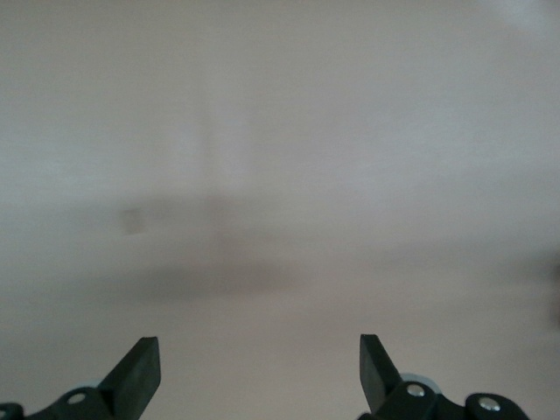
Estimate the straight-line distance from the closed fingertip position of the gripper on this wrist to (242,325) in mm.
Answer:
259

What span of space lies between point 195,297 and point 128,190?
0.483 feet

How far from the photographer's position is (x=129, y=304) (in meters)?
0.404

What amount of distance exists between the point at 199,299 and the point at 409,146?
0.306 metres

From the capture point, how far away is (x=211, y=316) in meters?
0.408

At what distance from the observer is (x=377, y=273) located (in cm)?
40.7

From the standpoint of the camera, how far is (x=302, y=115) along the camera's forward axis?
0.383m

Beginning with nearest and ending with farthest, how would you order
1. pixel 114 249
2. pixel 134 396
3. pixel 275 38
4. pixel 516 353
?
1. pixel 134 396
2. pixel 275 38
3. pixel 114 249
4. pixel 516 353

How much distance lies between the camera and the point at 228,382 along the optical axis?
419 millimetres

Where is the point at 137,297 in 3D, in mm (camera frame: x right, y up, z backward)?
(-173, -100, -403)

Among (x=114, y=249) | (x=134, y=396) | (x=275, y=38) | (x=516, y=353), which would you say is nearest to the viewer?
(x=134, y=396)

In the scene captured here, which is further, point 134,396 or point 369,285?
point 369,285

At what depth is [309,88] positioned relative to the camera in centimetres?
38.0

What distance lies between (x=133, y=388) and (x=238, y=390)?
13.19 inches

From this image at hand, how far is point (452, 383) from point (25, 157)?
1.904 feet

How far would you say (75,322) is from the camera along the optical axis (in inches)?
15.93

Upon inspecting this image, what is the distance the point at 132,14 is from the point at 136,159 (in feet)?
0.513

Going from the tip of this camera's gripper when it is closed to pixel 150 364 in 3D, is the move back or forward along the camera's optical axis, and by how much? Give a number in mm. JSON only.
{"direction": "back", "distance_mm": 23}

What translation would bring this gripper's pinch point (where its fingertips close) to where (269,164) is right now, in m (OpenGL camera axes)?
(-0.004, 0.119, -0.224)

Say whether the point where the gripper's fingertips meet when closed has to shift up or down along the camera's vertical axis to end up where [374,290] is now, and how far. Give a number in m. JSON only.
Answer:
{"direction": "down", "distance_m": 0.031}

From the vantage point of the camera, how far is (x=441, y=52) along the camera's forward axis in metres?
0.379

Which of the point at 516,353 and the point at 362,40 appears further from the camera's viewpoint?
the point at 516,353

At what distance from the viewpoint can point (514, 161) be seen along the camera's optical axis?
1.298ft

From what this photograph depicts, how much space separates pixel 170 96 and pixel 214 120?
5.6 centimetres

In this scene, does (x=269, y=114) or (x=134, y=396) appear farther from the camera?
(x=269, y=114)

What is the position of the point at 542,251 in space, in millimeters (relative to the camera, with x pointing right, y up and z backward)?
(315, -46, -409)

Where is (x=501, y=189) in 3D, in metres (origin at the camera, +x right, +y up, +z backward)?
(0.260, 0.029, -0.399)
